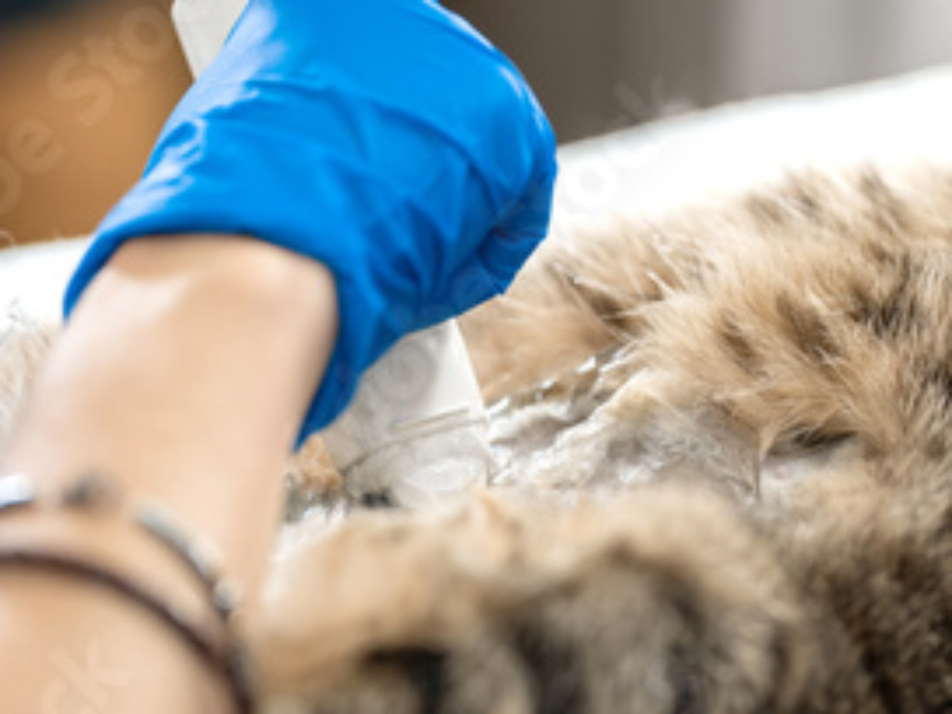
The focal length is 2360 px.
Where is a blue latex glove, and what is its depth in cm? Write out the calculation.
Location: (355, 159)
Edge pixels: (166, 124), (551, 194)
Size in pixels = sqrt((551 - 166)^2 + (194 - 124)^2) = 391 px
Physical size: about 9.2 cm
Depth = focal length * physical size / size in pixels = 2360 * 9.2 / 391 = 55.5 cm
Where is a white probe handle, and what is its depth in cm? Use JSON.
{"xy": [418, 369], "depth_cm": 57.9}
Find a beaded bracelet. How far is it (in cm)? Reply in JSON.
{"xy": [99, 575], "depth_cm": 43.4}
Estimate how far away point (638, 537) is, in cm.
48.9
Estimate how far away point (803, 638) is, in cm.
49.7
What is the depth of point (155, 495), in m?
0.452
